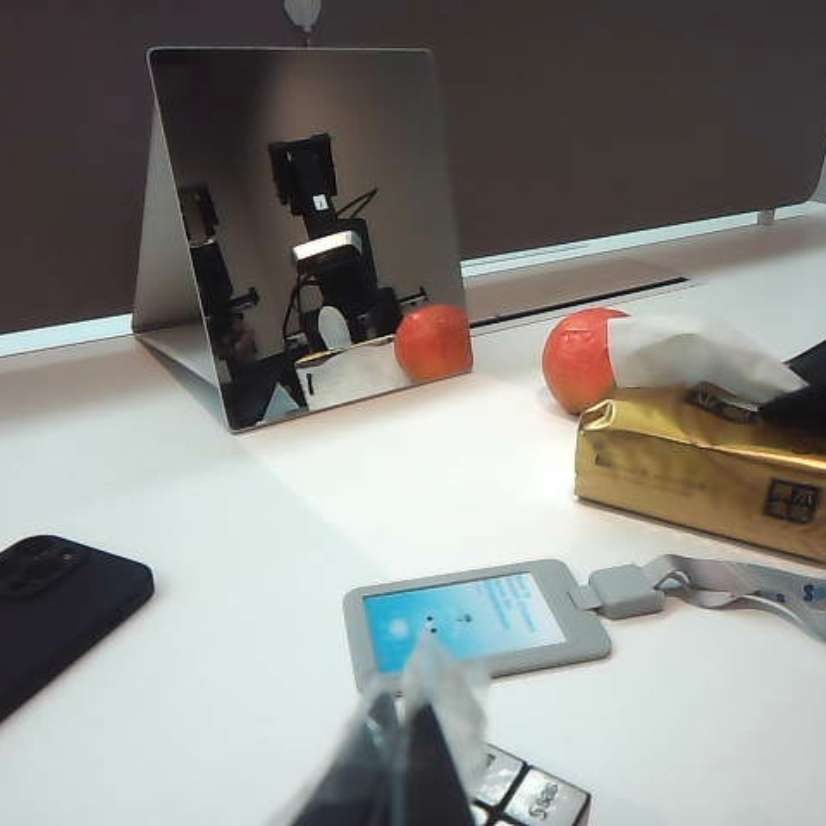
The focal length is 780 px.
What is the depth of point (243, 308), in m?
0.50
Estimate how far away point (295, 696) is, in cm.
31.0
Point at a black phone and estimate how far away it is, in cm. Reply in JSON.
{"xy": [19, 618], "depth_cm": 33.2}
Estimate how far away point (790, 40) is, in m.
0.98
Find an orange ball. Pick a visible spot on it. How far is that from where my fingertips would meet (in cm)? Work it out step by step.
Where the fingertips would meet: at (399, 727), depth ~ 9.5 cm
Orange ball: at (577, 370), depth ~ 51.1 cm
Forward = object depth - fingertip depth = 51.1 - 9.5 = 41.6 cm
Right of the fingertips ~ 7.6 cm
Down from the fingertips ~ -6.7 cm
Straight-line distance = sqrt(forward**2 + right**2 + down**2) = sqrt(41.6**2 + 7.6**2 + (-6.7)**2) = 42.8 cm
